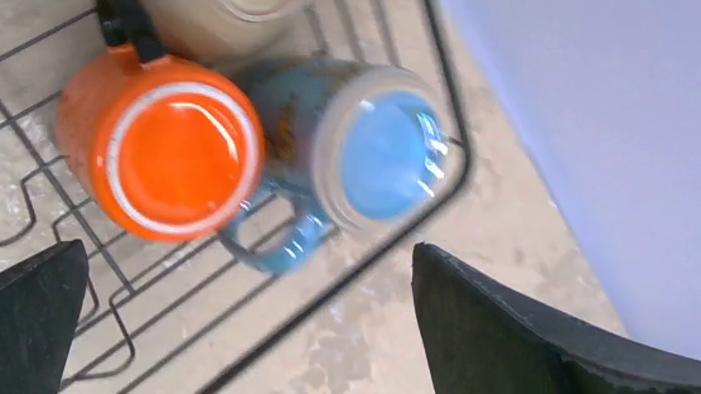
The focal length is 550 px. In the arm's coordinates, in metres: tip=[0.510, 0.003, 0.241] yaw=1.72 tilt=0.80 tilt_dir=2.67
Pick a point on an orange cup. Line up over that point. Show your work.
Orange cup: pixel (158, 124)
Where the gripper would land: (131, 172)
Offset right in the picture ≈ 0.012 m
Offset up in the picture ≈ 0.020 m
Picture right, in the arm's axes = (cos(yaw), sin(yaw)) = (cos(1.72), sin(1.72)) = (-0.149, 0.989)
Picture up, in the arm's axes = (-sin(yaw), cos(yaw)) = (-0.989, -0.149)
Move = offset right × picture right + offset up × picture up = 0.012 × (-0.149, 0.989) + 0.020 × (-0.989, -0.149) = (-0.022, 0.009) m
Target = tip + move = (0.510, 0.003) + (-0.022, 0.009) = (0.488, 0.012) m
Length of the move = √((-0.022)² + 0.009²) = 0.024 m
Lined up before the move (within 0.02 m)? 0.024 ≥ 0.02, so no
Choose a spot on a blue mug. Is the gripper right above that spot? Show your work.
Blue mug: pixel (354, 159)
Where the gripper would land: (131, 172)
Offset right in the picture ≈ 0.095 m
Offset up in the picture ≈ 0.003 m
Picture right, in the arm's axes = (cos(yaw), sin(yaw)) = (cos(1.72), sin(1.72)) = (-0.149, 0.989)
Picture up, in the arm's axes = (-sin(yaw), cos(yaw)) = (-0.989, -0.149)
Move = offset right × picture right + offset up × picture up = 0.095 × (-0.149, 0.989) + 0.003 × (-0.989, -0.149) = (-0.017, 0.094) m
Target = tip + move = (0.510, 0.003) + (-0.017, 0.094) = (0.493, 0.097) m
Length of the move = √((-0.017)² + 0.094²) = 0.096 m
Lined up (within 0.02 m)? 0.096 ≥ 0.02, so no
